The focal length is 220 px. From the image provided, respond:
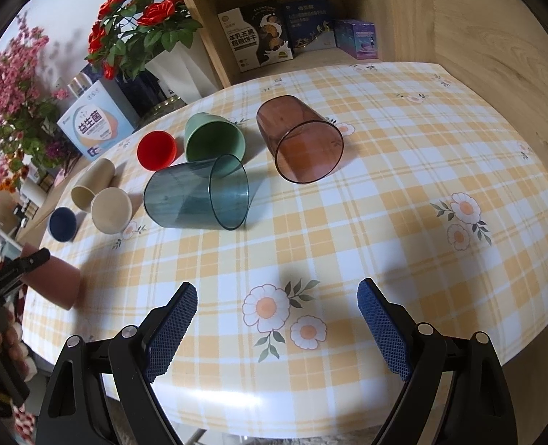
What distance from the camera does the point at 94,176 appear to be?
0.32m

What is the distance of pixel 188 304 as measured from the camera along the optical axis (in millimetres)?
100

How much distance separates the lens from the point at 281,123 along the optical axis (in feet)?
0.63

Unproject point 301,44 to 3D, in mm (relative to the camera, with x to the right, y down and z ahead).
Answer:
(91, -591, 566)

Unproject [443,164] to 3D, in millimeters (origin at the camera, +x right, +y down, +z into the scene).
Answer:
(192, -67, 195)

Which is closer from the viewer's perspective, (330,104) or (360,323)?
(360,323)

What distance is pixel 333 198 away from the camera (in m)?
0.21

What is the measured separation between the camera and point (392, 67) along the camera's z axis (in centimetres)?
36.1

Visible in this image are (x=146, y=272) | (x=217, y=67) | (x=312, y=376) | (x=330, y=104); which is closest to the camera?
(x=312, y=376)

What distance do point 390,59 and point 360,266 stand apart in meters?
0.56

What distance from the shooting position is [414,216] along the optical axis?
0.573 ft

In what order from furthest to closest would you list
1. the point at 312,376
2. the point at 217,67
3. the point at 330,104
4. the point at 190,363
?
the point at 217,67, the point at 330,104, the point at 190,363, the point at 312,376

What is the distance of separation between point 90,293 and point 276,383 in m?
0.28

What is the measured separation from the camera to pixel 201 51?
1.285 ft

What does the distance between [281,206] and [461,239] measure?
0.584 feet

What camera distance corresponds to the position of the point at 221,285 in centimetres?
18.9

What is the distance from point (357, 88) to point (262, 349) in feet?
1.33

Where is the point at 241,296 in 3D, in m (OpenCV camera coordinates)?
(-0.027, 0.062, 0.178)

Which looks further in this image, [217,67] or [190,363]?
[217,67]

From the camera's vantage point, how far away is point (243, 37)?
489 mm

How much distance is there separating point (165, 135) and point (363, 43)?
0.55 m

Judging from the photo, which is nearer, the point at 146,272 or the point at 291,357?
the point at 291,357

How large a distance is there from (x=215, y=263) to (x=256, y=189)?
0.296 ft
